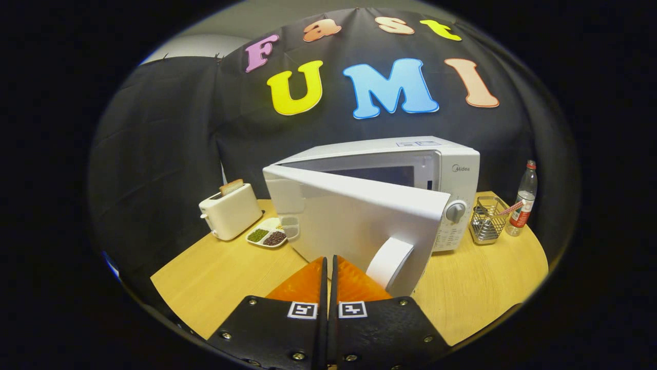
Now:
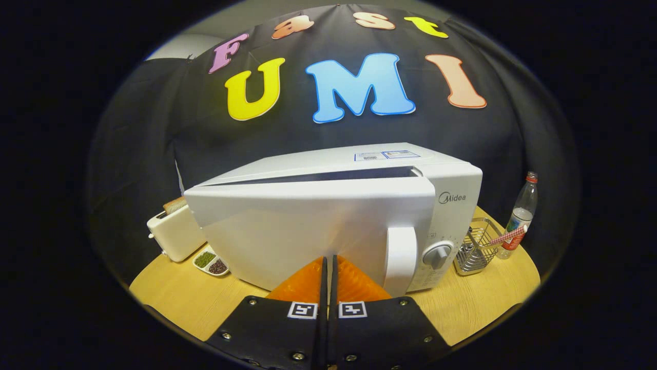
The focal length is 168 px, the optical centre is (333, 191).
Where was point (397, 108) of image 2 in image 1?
[424, 107]
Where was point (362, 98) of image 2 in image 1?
[394, 98]
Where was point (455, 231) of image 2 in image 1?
[466, 193]
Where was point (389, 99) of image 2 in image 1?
[417, 100]
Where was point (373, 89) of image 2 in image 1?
[403, 91]
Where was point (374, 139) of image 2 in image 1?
[407, 133]
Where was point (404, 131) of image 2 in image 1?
[431, 127]
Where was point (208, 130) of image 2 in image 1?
[253, 124]
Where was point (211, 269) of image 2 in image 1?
[266, 242]
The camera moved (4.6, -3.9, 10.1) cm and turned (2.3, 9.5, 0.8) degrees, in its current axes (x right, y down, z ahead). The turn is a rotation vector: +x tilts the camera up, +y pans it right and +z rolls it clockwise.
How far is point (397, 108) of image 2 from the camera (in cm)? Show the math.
Same point in image 1: (424, 107)
Lens distortion: too large to triangulate
Estimated depth ≈ 45.1 cm
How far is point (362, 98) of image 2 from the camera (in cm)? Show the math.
Same point in image 1: (394, 98)
Lens distortion: too large to triangulate
Estimated depth ≈ 47.0 cm
